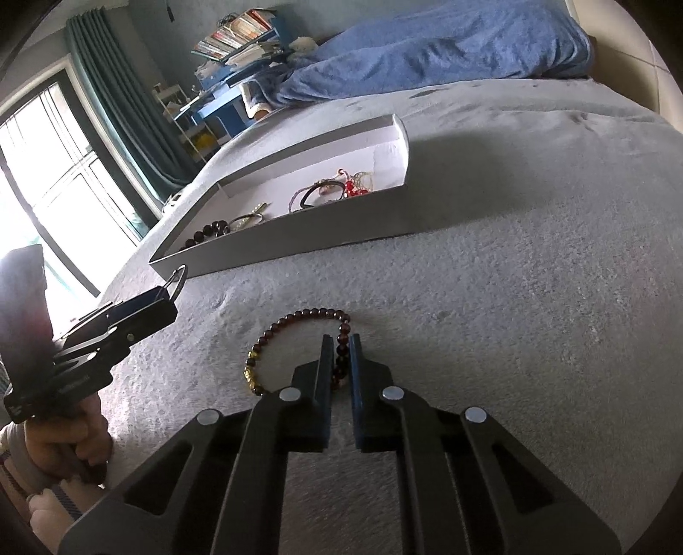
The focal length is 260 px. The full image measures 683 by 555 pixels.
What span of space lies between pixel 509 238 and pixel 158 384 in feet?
0.889

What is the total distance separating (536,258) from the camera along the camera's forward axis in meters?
0.116

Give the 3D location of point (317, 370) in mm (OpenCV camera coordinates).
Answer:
(-8, 33, 93)

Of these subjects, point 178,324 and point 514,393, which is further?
point 178,324

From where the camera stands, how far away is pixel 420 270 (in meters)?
0.146

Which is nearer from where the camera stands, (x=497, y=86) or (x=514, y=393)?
(x=514, y=393)

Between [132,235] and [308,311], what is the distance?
2279mm

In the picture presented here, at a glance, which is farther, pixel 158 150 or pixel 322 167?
pixel 158 150

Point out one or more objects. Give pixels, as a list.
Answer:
- dark bead bracelet (298, 345)

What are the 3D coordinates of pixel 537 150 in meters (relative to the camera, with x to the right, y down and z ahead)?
(0.199, -0.130, 0.182)

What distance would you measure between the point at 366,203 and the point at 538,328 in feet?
0.390

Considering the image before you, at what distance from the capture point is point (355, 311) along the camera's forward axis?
0.471 ft

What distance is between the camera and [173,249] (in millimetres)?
288

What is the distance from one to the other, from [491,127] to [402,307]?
288 mm

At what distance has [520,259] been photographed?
121mm

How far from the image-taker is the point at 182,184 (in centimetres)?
168.0

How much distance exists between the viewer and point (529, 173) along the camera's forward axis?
165 millimetres

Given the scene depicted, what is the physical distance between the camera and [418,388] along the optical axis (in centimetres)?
10.1
